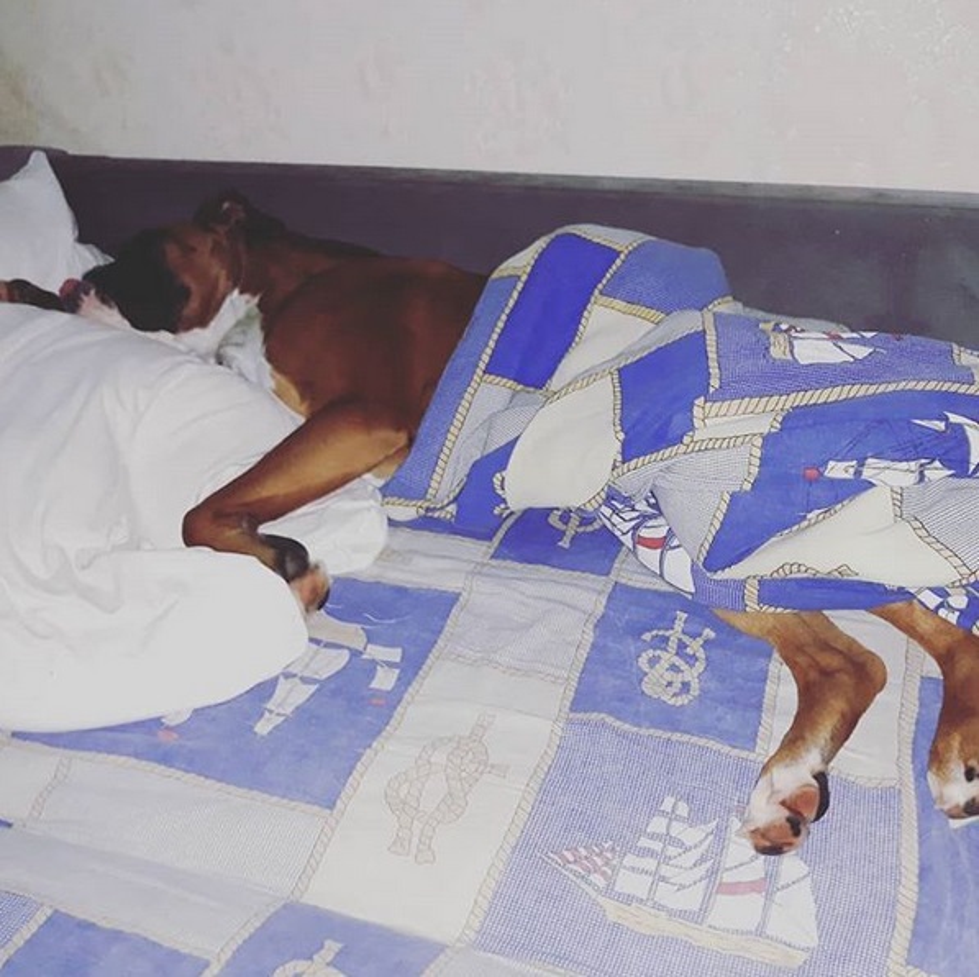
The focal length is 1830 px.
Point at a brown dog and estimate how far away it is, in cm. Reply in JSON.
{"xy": [314, 354], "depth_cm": 185.6}
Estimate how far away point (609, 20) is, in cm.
192.2
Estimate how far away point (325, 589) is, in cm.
167.7
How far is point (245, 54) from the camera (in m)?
2.096
